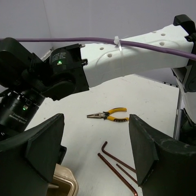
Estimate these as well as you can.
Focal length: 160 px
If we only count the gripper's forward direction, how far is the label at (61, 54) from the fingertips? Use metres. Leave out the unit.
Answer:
0.148
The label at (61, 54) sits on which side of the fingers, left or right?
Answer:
left
